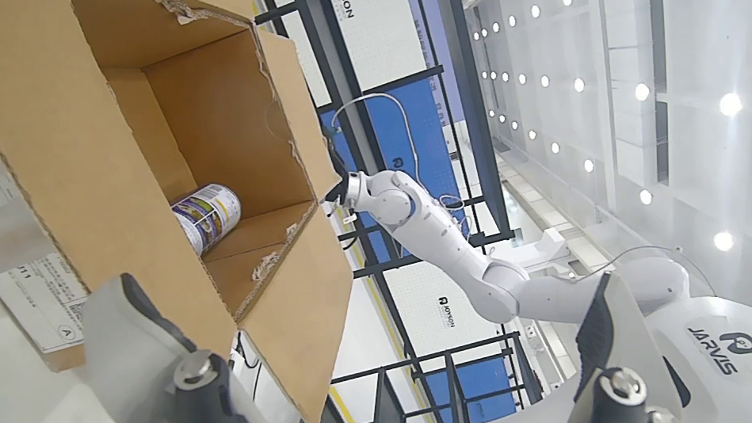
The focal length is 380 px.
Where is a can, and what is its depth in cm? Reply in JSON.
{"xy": [205, 217], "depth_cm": 41.1}
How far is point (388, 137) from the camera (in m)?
3.052
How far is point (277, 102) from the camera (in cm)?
47.8
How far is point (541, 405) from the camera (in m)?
0.514
